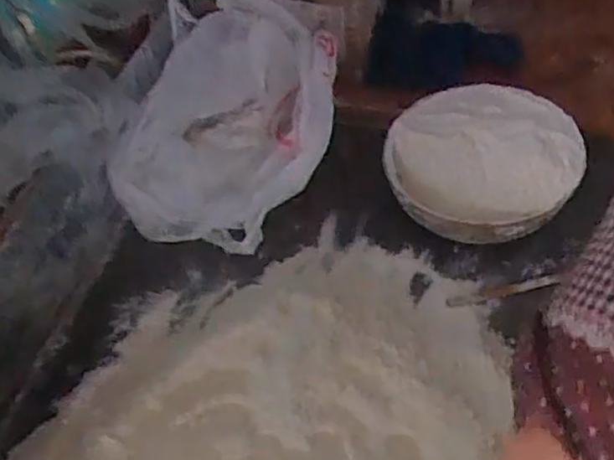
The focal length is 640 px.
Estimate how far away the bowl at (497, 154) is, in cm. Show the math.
Opposite edges: (382, 163), (586, 163)
Real span ≈ 20.1 cm
Span in pixels = 586 - 382 = 204 px
Distance from the camera = focal length * real span / span in pixels = 640 * 20.1 / 204 = 63.1 cm
